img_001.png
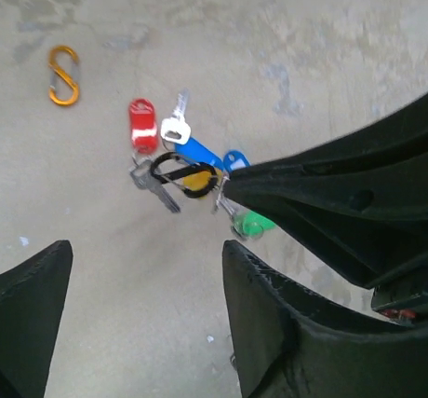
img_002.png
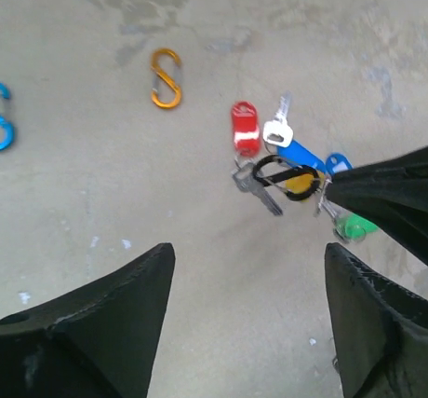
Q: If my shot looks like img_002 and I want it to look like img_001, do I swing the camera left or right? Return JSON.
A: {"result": "right"}
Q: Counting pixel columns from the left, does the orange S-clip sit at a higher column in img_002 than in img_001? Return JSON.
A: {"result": "yes"}
